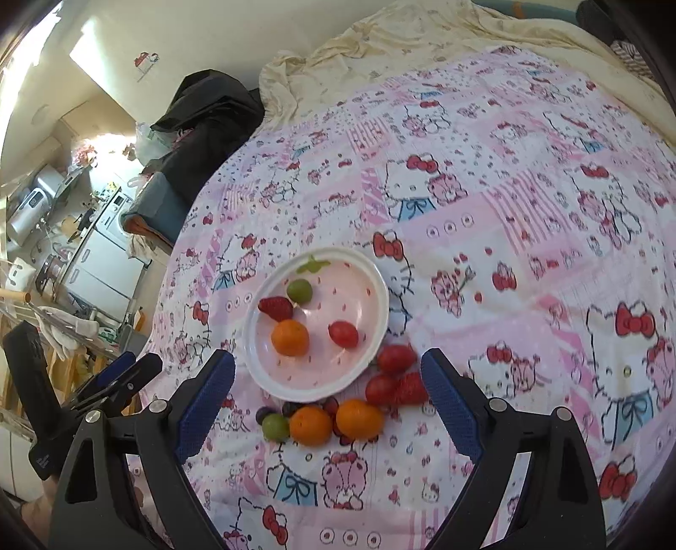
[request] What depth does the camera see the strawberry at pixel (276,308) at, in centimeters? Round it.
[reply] About 33cm.
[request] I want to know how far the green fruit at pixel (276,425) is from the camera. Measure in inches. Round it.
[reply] About 10in.
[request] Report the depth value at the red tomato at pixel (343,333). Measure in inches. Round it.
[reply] About 11in.
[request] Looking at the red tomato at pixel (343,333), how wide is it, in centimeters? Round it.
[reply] About 3cm.
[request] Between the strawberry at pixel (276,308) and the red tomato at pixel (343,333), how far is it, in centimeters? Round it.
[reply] About 10cm.
